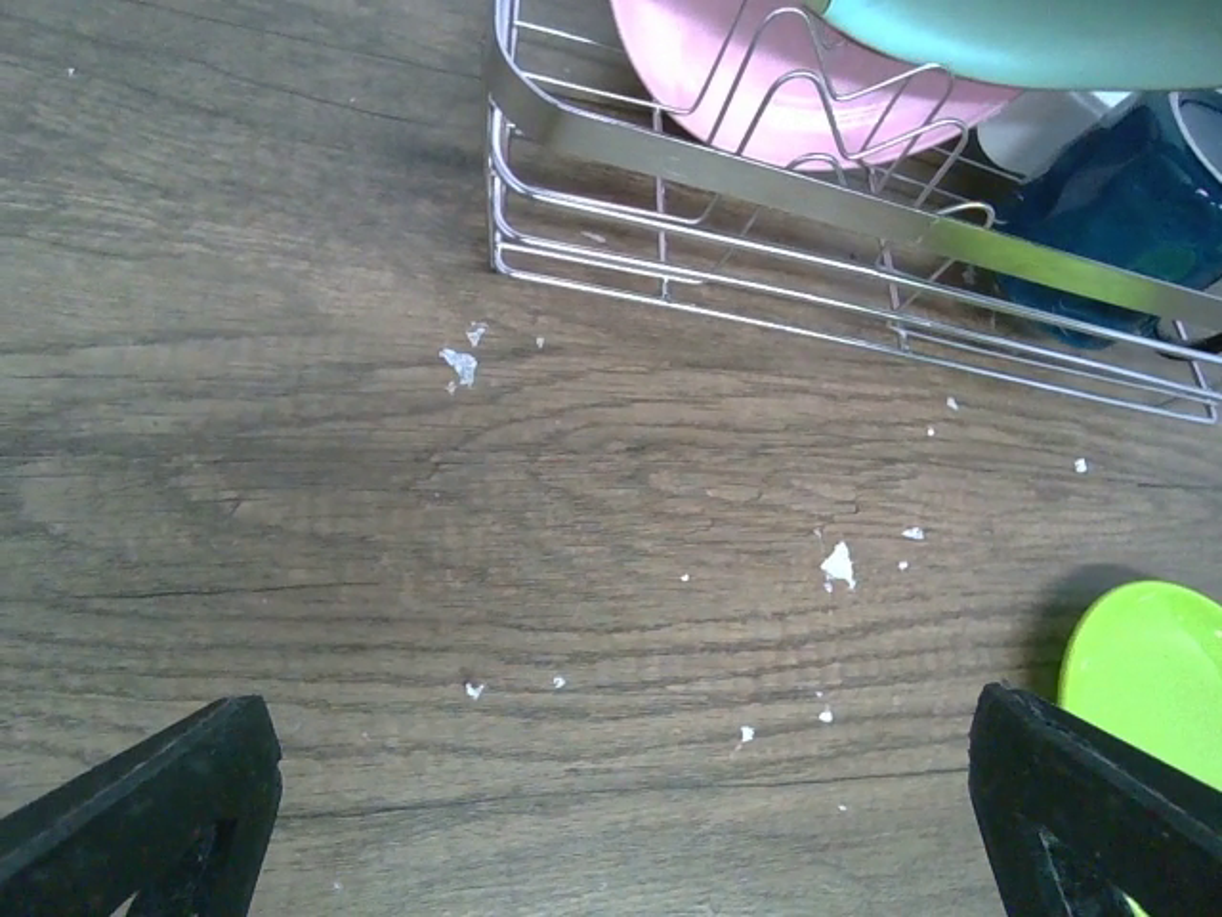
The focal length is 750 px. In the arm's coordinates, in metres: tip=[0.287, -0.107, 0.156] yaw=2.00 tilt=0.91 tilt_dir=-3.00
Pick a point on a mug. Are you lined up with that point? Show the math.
Mug: at (1127, 199)
Going straight down, the gripper lands at: (459, 776)
Gap right in the picture ≈ 0.236 m
Gap up in the picture ≈ 0.210 m
Picture right, in the arm's axes = (cos(yaw), sin(yaw)) = (cos(2.00), sin(2.00)) = (-0.416, 0.909)
Picture up, in the arm's axes = (-sin(yaw), cos(yaw)) = (-0.909, -0.416)
Move = gap right × picture right + gap up × picture up = 0.236 × (-0.416, 0.909) + 0.210 × (-0.909, -0.416) = (-0.289, 0.127) m
Goal = tip + move = (0.287, -0.107) + (-0.289, 0.127) = (-0.002, 0.020) m
Length of the move = √((-0.289)² + 0.127²) = 0.316 m
Lined up (within 0.02 m)? 0.316 ≥ 0.02, so no
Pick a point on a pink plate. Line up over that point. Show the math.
Pink plate: at (673, 37)
Going straight down, the gripper lands at: (459, 776)
Gap right in the picture ≈ 0.054 m
Gap up in the picture ≈ 0.265 m
Picture right, in the arm's axes = (cos(yaw), sin(yaw)) = (cos(2.00), sin(2.00)) = (-0.416, 0.909)
Picture up, in the arm's axes = (-sin(yaw), cos(yaw)) = (-0.909, -0.416)
Move = gap right × picture right + gap up × picture up = 0.054 × (-0.416, 0.909) + 0.265 × (-0.909, -0.416) = (-0.263, -0.061) m
Goal = tip + move = (0.287, -0.107) + (-0.263, -0.061) = (0.024, -0.168) m
Length of the move = √((-0.263)² + (-0.061)²) = 0.270 m
Already lined up (within 0.02 m)? 0.270 ≥ 0.02, so no
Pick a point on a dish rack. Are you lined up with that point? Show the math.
Dish rack: at (881, 258)
Going straight down, the gripper lands at: (459, 776)
Gap right in the picture ≈ 0.175 m
Gap up in the picture ≈ 0.222 m
Picture right, in the arm's axes = (cos(yaw), sin(yaw)) = (cos(2.00), sin(2.00)) = (-0.416, 0.909)
Picture up, in the arm's axes = (-sin(yaw), cos(yaw)) = (-0.909, -0.416)
Move = gap right × picture right + gap up × picture up = 0.175 × (-0.416, 0.909) + 0.222 × (-0.909, -0.416) = (-0.275, 0.067) m
Goal = tip + move = (0.287, -0.107) + (-0.275, 0.067) = (0.012, -0.040) m
Length of the move = √((-0.275)² + 0.067²) = 0.283 m
Lined up (within 0.02 m)? 0.283 ≥ 0.02, so no
